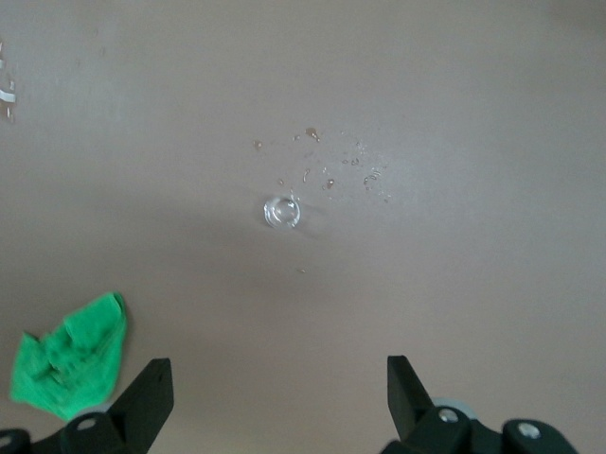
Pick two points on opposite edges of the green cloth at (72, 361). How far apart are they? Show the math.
Real size: about 14.5 cm
Endpoints: (57, 328), (93, 405)
Apparent size = sqrt((93 - 57)^2 + (405 - 328)^2) = 85 px
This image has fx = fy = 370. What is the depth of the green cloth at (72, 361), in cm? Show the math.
Distance from the camera = focal length * real size / apparent size = 370 * 14.5 / 85 = 63.1 cm
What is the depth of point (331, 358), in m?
0.602
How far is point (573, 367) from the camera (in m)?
0.580
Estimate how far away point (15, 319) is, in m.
0.626
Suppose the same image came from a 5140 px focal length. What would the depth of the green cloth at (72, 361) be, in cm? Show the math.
Distance from the camera = focal length * real size / apparent size = 5140 * 14.5 / 85 = 876.8 cm
